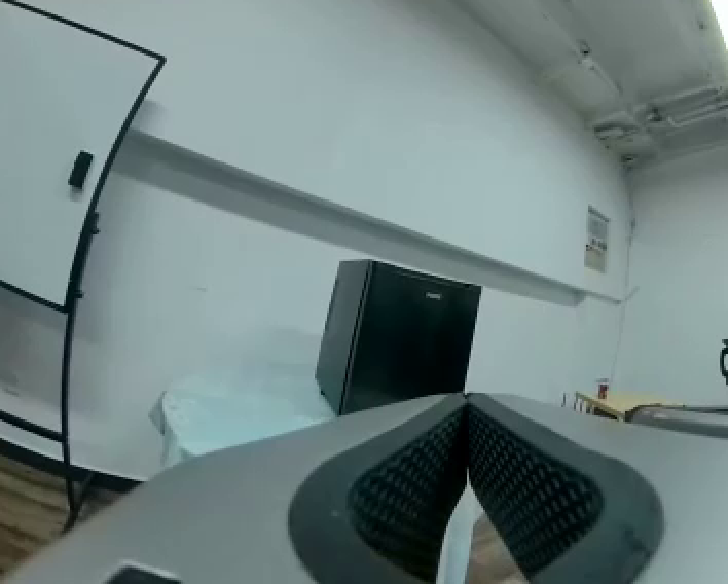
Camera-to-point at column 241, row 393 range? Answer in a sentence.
It's roughly 1.00 m from the lens.
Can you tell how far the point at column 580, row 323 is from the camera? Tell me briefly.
Roughly 2.15 m.
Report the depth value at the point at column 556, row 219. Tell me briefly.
Maybe 1.87 m.
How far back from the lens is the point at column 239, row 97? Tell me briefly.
Maybe 1.15 m.
